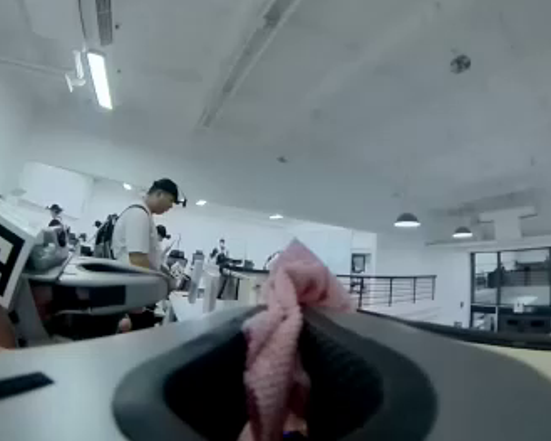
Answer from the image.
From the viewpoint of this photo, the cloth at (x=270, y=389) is 8.9 cm away.
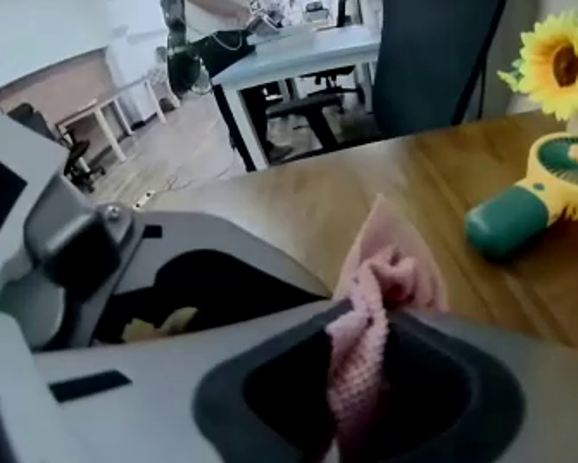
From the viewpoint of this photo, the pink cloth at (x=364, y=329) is 9.6 cm away.
